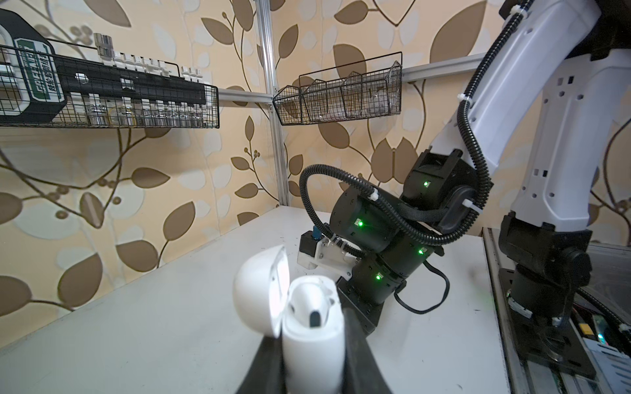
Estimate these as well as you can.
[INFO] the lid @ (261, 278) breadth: 2.0 cm.
